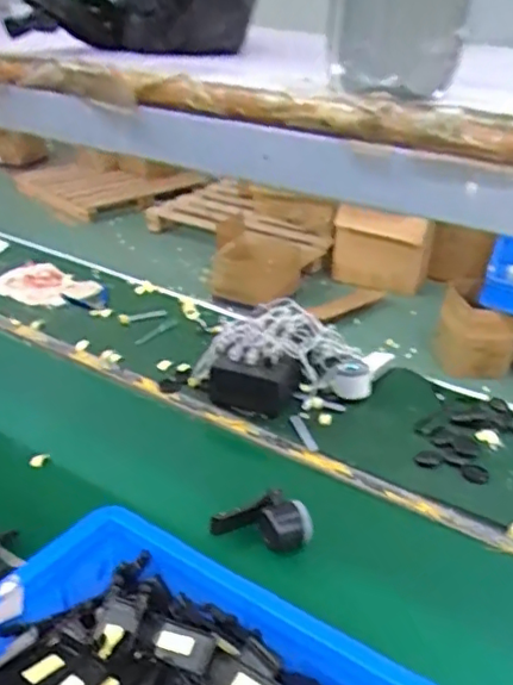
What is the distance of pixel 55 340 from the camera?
4.604 ft

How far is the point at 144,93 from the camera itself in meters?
0.42

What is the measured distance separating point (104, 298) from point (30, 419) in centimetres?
35.0

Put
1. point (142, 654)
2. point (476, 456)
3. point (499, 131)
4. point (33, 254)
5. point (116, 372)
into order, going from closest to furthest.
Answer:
point (499, 131)
point (142, 654)
point (476, 456)
point (116, 372)
point (33, 254)

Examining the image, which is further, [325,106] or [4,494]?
[4,494]

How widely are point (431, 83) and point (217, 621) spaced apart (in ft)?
1.68

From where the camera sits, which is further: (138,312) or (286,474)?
(138,312)

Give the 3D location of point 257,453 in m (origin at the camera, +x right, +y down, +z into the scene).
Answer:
(0.002, 0.193, 1.131)

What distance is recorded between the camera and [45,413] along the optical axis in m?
1.55

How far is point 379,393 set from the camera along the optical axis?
3.997ft

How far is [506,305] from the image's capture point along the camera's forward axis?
9.090 feet

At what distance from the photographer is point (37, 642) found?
60.2cm

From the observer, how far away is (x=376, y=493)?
3.321 feet

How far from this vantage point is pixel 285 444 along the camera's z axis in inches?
43.04

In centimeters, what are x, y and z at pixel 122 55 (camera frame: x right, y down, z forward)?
(-9.8, -20.6, 51.4)

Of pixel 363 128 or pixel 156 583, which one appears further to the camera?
pixel 156 583

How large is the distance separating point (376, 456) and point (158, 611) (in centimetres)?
53.6

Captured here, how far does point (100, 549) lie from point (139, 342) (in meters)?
0.72

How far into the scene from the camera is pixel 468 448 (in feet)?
3.52

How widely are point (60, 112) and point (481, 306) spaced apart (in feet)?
8.17

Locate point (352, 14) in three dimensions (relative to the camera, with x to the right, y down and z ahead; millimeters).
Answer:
(47, -160, 356)

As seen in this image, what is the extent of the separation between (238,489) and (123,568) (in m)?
0.50

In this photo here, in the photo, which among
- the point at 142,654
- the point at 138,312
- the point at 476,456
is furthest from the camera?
the point at 138,312
